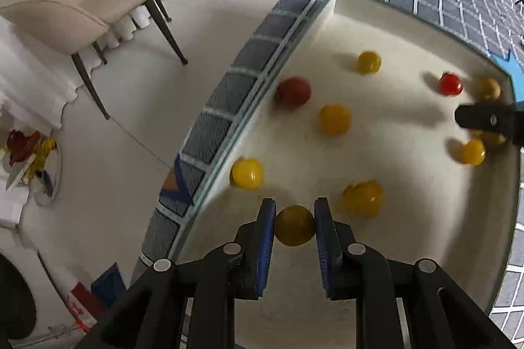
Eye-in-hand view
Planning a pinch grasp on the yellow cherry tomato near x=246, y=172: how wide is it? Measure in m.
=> 0.020
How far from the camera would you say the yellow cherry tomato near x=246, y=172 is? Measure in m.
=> 0.134
